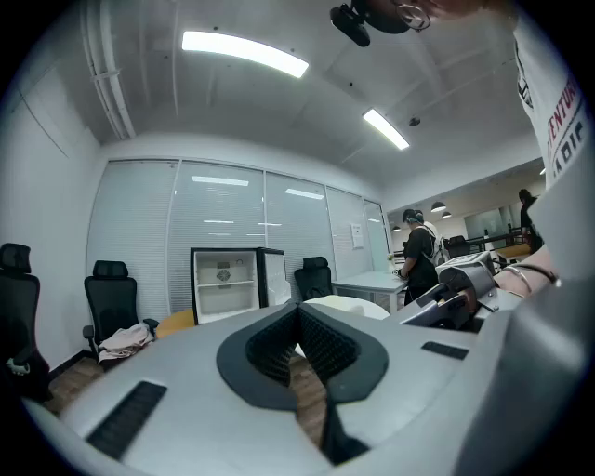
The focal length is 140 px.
> For the spot at pixel (168, 261) and the spot at pixel (335, 246), whose distance to the camera is larger? Reply in plain English.
The spot at pixel (335, 246) is the farther one.
> Where along the depth axis is the spot at pixel (290, 277), counting from the camera in m? Reply in plain English.
Approximately 1.66 metres.
> How far off is the spot at pixel (296, 153) from the spot at pixel (341, 282) in m? Reply in plain English.
It comes to 2.14 metres.
> dist the spot at pixel (168, 261) to the spot at pixel (411, 291) in m? Reply in plain English.
Best guess: 2.52 metres.
> Say how much deeper the spot at pixel (296, 153) sits than the spot at pixel (268, 201). Give it in m. Reply in plain English.
The gap is 0.43 metres.
